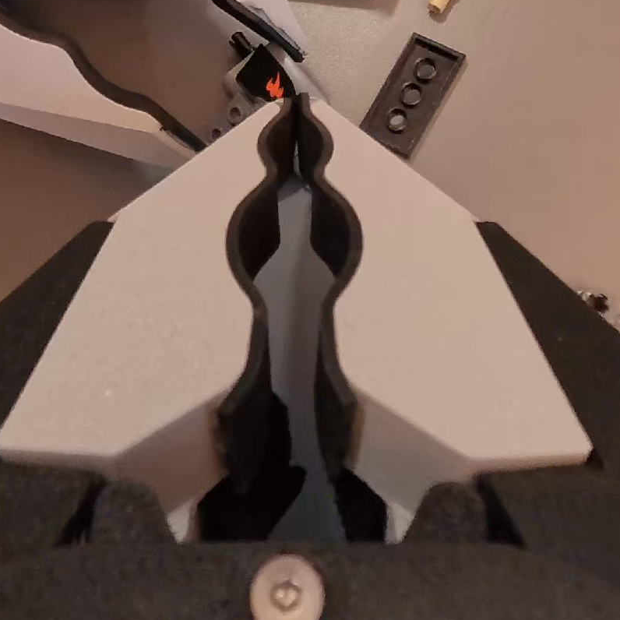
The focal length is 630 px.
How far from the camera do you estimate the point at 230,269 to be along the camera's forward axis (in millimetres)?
87

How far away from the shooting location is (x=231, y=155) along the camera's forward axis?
0.10 m

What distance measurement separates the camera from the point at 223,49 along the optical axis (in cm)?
17.4

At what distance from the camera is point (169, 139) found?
0.474 feet

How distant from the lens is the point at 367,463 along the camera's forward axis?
8.0cm

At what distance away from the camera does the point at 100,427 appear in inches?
2.75

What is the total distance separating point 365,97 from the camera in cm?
16.6

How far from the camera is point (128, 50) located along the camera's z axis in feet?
0.59
